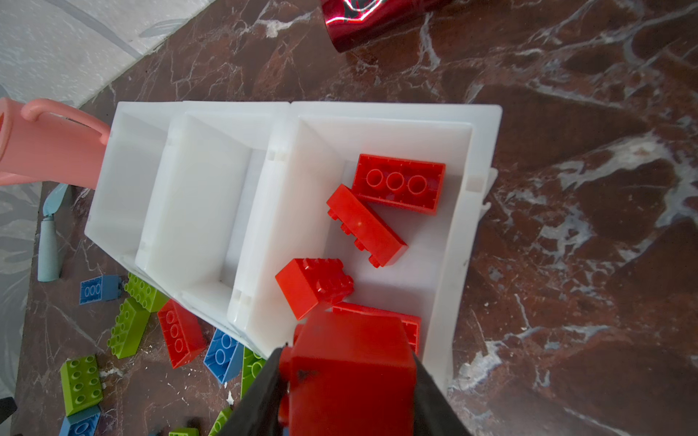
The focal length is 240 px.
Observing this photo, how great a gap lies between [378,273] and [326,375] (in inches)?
5.28

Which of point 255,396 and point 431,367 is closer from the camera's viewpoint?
point 255,396

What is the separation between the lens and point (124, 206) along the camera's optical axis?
286mm

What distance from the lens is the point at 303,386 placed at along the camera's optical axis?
70 mm

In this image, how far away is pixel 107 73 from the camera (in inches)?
19.62

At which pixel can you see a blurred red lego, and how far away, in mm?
[351,370], 70 mm

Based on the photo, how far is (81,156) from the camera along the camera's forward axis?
379mm

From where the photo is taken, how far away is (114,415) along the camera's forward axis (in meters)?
0.333

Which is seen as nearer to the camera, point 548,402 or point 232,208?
point 548,402

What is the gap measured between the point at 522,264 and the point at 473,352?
65mm

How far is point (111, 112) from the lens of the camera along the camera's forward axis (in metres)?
0.453

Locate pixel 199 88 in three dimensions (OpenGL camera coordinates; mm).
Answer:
(-196, 172, -343)

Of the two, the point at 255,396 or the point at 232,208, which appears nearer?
the point at 255,396

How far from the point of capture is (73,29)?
0.415 meters

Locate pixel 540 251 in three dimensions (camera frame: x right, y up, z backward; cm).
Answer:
(13.0, -2.0, -15.9)

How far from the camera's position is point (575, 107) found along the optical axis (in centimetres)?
16.1

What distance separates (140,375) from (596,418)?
45.2 centimetres

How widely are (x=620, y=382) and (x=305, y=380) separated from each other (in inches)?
7.25
